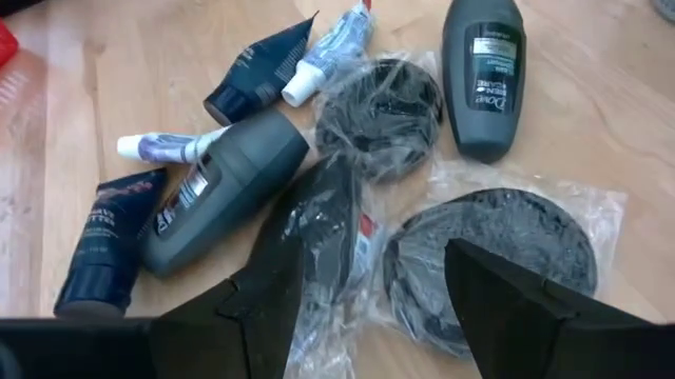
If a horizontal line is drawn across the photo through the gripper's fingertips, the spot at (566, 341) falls below it.
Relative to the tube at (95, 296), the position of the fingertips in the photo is higher.
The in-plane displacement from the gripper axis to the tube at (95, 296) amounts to 12.3 cm to the left and 4.5 cm down.
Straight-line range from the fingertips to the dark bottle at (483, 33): 14.8 cm.
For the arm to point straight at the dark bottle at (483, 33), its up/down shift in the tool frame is 7.2 cm up.
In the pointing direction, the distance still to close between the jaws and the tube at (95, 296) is 3.3 cm.
